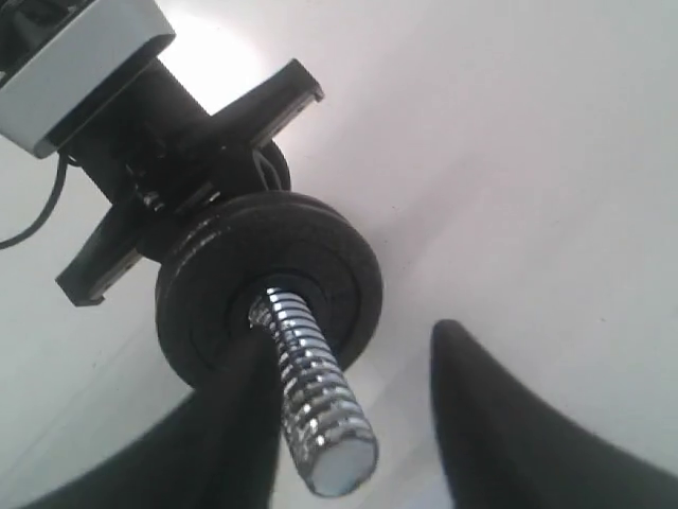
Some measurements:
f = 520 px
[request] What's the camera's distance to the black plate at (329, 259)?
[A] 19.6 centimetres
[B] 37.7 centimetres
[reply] A
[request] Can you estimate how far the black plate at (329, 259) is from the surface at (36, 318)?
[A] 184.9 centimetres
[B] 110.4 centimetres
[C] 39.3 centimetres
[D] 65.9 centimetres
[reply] C
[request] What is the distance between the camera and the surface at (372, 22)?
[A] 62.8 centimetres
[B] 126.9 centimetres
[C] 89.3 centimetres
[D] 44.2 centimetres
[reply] D
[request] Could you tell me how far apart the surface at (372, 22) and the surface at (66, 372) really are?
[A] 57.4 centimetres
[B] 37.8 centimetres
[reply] B
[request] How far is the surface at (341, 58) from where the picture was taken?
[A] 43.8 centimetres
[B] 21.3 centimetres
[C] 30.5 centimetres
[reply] A
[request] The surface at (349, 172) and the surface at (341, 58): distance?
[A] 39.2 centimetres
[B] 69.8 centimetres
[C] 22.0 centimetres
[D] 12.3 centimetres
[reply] D
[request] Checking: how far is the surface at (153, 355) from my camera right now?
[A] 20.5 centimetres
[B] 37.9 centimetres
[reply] B
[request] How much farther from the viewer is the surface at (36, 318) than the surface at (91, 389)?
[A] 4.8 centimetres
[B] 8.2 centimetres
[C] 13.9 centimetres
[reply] B
